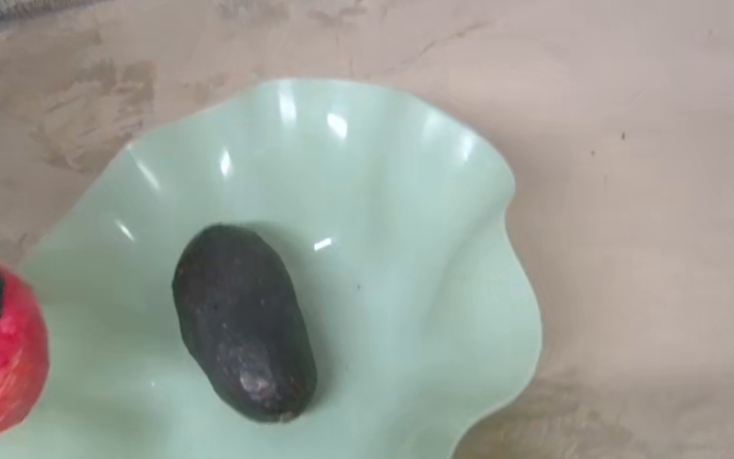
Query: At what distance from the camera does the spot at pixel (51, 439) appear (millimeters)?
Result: 246
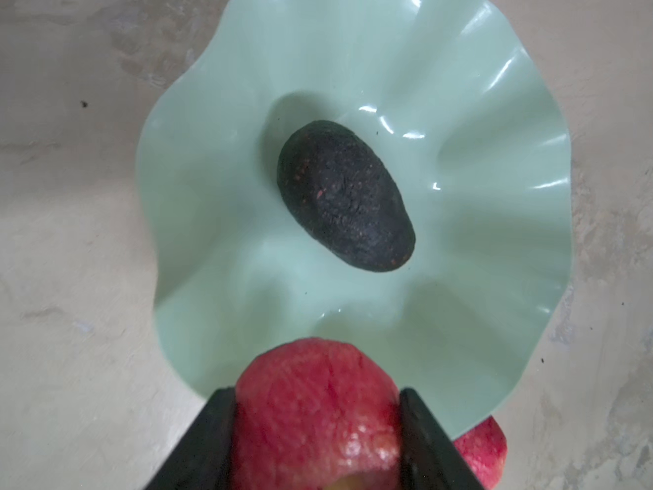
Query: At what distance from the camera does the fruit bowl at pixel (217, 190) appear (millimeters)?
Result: 157
